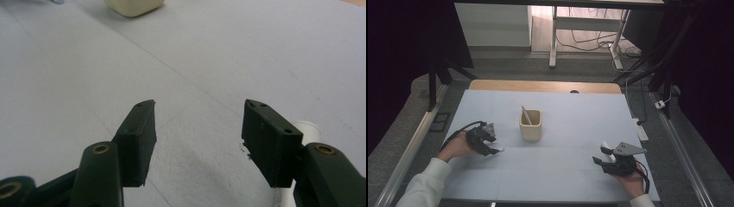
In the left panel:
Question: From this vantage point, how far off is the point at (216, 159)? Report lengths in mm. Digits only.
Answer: 148

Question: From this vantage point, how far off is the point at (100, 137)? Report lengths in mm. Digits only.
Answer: 162

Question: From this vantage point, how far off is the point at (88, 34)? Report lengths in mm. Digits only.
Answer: 261

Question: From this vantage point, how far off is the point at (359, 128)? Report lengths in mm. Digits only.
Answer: 161

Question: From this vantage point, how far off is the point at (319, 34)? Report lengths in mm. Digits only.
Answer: 249

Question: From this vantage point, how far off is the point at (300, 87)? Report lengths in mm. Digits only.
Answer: 191

